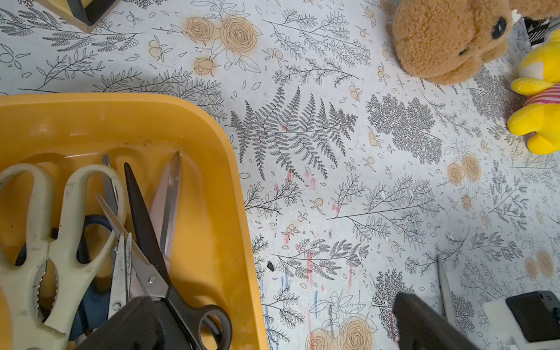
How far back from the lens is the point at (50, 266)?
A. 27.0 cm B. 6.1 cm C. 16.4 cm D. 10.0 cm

C. 16.4 cm

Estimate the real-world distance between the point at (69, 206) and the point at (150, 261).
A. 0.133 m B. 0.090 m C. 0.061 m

C. 0.061 m

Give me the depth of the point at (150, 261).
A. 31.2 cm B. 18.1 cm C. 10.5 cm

B. 18.1 cm

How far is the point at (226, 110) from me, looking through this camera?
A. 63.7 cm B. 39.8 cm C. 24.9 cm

C. 24.9 cm

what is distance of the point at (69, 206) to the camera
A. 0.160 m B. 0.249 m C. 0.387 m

A. 0.160 m

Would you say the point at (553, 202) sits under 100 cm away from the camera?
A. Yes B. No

A. Yes

